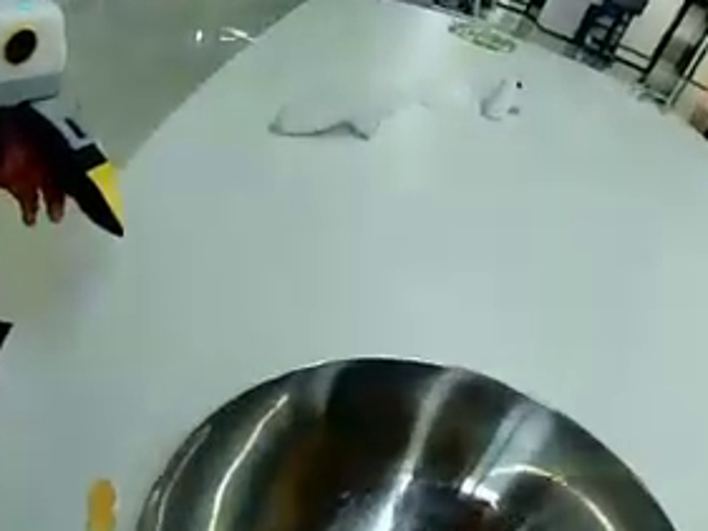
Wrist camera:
Depth reading at the bowl at pixel <301, 507>? Roughly is fine.
Answer:
Around 178 mm
Please tell me the depth of point <706, 197> as seen from the camera. Roughly is fine.
Answer:
Around 824 mm
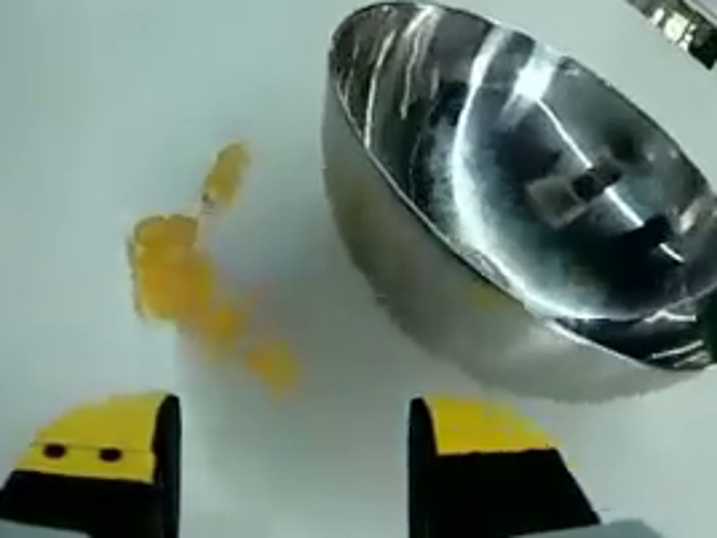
Depth reading at point <501, 68>? Roughly is fine.
Answer:
Around 257 mm
Please tell me the depth of the stainless steel bowl at pixel <536, 194> as seen from the camera. Roughly is fine.
Answer:
Around 255 mm
